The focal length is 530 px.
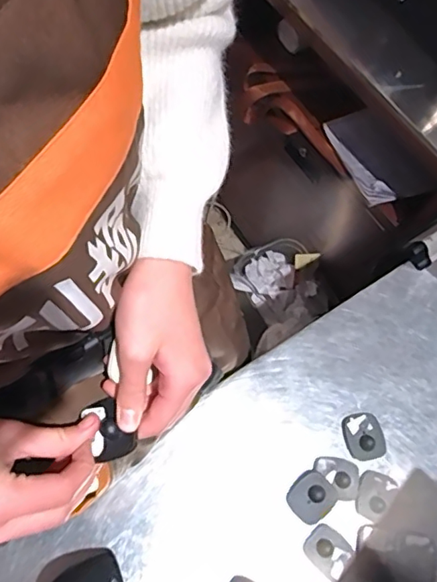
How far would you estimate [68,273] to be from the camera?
0.23 metres

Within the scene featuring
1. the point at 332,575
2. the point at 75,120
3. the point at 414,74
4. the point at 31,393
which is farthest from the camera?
the point at 414,74

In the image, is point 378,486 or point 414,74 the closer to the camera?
point 378,486

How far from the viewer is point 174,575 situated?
1.721 feet

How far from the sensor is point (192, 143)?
1.232 ft

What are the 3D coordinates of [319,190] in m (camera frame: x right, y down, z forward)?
(0.209, -0.210, 1.095)

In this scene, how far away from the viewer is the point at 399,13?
2.642 ft

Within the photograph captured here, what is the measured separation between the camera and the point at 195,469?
566 mm

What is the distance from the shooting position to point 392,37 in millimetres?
833

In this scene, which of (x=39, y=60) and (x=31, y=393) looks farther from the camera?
(x=31, y=393)

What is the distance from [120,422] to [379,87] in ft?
2.10

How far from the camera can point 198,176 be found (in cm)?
37.8

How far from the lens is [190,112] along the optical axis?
14.70 inches

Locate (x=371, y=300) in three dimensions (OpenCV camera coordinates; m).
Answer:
(0.181, 0.011, 0.634)

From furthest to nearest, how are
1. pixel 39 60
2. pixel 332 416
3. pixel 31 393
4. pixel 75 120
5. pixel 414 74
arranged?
pixel 414 74, pixel 332 416, pixel 31 393, pixel 75 120, pixel 39 60

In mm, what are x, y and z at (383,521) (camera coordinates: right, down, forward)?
(163, 228, 544)

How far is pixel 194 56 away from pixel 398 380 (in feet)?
1.37

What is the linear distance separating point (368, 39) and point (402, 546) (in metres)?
0.73

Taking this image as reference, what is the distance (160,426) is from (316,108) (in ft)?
2.75

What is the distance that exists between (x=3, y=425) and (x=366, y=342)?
41.8 cm

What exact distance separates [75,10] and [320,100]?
0.92 metres

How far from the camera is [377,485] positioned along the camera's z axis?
1.834ft

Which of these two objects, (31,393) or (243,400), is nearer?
(31,393)
